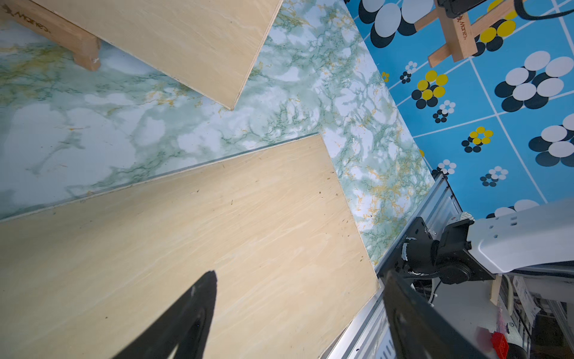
The left/right displacement of the plywood board at (100, 259) relative to the tool tip is 20cm to the left.
The wooden easel at (459, 46) lies to the gripper's right.
The forward distance from the fingertips along the approach axis to the wooden easel at (459, 46) is 29cm.
The approach depth from the fingertips to the plywood board at (100, 259) is about 8cm.
